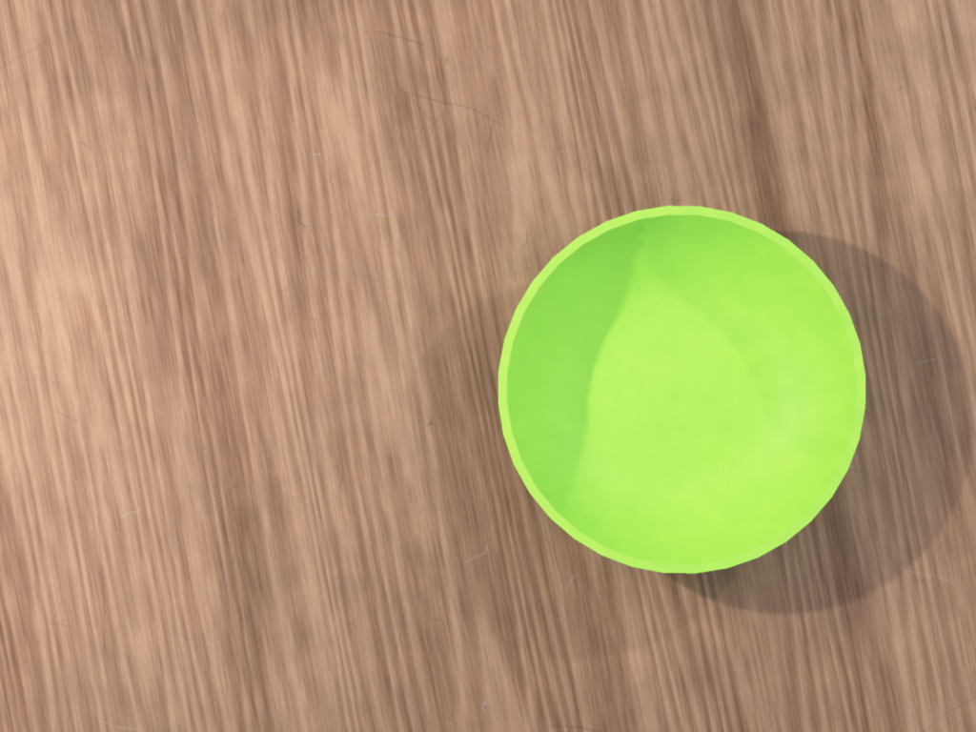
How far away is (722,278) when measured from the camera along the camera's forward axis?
2.589 ft

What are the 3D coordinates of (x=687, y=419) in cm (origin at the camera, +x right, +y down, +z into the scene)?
(7.1, 1.9, 79.2)

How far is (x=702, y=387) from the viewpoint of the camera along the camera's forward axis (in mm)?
793

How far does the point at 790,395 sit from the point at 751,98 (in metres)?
0.108

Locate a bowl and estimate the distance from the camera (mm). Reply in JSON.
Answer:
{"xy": [681, 389], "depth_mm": 793}

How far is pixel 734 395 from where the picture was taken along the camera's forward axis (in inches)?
31.21

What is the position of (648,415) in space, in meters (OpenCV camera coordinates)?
(0.057, 0.018, 0.793)

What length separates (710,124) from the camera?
2.626 ft

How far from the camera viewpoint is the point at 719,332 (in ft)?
2.604

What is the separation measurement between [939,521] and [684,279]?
0.414 ft

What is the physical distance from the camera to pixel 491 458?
0.796 m

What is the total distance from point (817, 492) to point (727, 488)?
35 millimetres

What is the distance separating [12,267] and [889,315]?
0.316 m

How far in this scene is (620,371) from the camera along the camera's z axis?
0.793 m

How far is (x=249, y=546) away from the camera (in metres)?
0.795
